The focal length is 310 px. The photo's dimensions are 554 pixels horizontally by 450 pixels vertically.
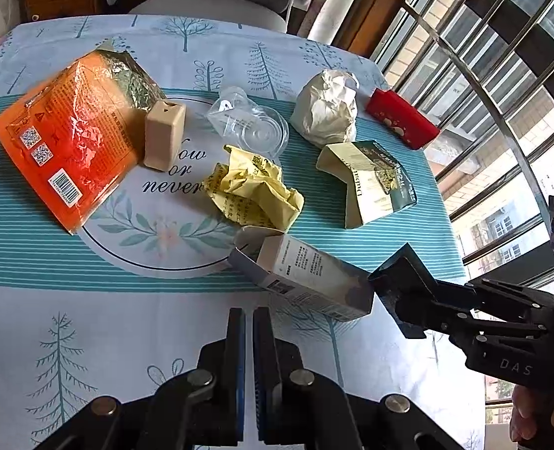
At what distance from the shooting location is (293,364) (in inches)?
3.44

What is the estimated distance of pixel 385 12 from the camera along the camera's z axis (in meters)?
0.84

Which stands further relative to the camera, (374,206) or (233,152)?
(374,206)

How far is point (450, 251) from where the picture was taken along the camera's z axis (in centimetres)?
33.3

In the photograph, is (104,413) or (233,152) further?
(233,152)

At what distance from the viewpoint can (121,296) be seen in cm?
19.5

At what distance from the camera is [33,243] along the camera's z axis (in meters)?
0.18

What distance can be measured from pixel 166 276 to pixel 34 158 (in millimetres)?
135

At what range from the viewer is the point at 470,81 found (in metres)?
0.59

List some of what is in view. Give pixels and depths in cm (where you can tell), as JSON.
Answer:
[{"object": "beige block", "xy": [164, 135], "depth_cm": 21.7}, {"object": "barred window", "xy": [517, 53]}, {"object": "orange foil bag", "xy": [69, 148], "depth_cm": 18.2}]

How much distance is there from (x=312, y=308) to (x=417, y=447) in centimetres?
18.9

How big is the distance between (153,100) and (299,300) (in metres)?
0.21

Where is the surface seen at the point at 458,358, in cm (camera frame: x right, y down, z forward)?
(20.2, 13.9, 26.9)

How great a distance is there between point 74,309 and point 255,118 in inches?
8.22

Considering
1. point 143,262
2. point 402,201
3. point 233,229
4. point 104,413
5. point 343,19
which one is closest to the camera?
point 104,413

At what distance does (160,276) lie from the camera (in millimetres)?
212

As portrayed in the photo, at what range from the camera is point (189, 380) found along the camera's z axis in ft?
0.24

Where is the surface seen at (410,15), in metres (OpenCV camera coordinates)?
(0.454, -0.678, 0.751)
